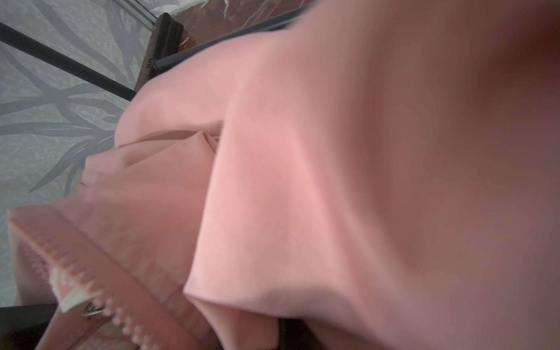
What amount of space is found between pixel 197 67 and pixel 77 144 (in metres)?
0.63

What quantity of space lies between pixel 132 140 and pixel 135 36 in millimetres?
644

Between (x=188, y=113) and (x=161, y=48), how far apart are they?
1.397 feet

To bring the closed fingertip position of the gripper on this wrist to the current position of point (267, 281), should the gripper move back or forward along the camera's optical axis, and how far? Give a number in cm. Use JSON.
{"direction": "back", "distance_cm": 3.4}

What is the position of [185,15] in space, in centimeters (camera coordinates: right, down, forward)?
(-20.5, -35.1, 46.0)

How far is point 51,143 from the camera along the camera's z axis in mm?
485

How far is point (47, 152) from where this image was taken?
48.3 centimetres

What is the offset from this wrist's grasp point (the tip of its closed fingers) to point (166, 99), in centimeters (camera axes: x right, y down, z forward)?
(-6.9, -9.6, 3.0)

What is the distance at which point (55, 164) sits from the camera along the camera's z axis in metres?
0.50

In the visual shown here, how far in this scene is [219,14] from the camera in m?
0.39

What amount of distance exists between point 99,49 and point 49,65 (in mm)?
114

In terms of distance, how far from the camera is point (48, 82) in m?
0.46

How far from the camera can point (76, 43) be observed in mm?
487

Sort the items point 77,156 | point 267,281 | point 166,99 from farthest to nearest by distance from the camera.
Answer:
point 77,156
point 166,99
point 267,281

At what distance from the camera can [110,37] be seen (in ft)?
1.75

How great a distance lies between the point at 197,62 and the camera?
0.12m

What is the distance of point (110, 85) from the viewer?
363 millimetres

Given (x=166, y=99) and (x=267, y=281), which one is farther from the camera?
(x=166, y=99)

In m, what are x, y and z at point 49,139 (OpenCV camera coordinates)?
(-0.550, -0.083, 0.481)

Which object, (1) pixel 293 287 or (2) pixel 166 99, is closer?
(1) pixel 293 287

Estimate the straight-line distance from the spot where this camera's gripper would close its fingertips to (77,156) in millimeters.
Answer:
688

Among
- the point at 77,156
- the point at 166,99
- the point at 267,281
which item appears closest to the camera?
the point at 267,281

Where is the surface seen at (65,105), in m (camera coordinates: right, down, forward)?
(-0.521, -0.165, 0.492)

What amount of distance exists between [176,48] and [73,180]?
1.422 feet

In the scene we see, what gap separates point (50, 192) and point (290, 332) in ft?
2.36
